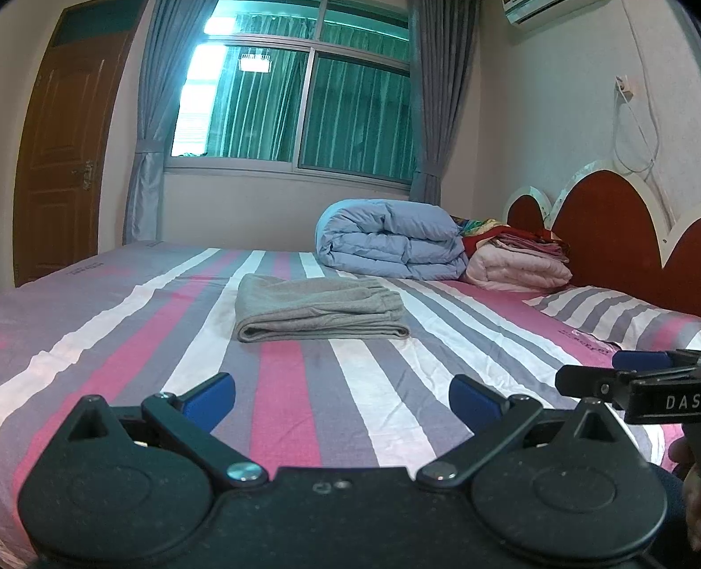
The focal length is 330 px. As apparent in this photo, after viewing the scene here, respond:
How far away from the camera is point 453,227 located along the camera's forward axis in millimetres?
1163

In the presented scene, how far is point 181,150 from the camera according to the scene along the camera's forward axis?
5.723 ft

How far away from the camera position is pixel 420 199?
2.031 metres

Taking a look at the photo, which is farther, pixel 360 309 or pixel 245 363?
pixel 360 309

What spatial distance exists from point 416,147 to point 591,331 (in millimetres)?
1595

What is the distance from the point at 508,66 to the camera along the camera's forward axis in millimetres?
1663

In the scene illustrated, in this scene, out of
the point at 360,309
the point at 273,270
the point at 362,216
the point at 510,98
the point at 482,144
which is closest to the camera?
the point at 360,309

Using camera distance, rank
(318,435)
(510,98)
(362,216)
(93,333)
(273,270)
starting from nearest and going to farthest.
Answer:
(318,435) → (93,333) → (273,270) → (362,216) → (510,98)

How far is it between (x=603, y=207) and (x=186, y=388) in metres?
1.519

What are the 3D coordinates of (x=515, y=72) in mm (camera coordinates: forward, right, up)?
(1613, 1056, 1373)

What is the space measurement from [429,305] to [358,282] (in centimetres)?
21.5

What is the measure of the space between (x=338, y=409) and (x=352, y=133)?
2.011 m

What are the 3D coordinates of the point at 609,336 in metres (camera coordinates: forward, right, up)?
(0.689, 0.706, -0.132)

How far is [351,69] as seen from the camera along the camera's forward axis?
6.230 ft

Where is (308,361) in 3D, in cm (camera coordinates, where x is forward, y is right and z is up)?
(41.3, -5.4, -9.8)

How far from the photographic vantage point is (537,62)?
4.594ft

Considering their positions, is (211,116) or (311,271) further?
(211,116)

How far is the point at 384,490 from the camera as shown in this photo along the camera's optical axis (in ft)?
0.177

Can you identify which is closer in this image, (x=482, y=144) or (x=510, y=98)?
(x=510, y=98)

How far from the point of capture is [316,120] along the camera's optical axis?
1.914 meters

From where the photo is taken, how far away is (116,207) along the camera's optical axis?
1582 millimetres

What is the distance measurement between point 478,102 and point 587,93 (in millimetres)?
1033

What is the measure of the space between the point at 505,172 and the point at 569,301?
4.055 feet
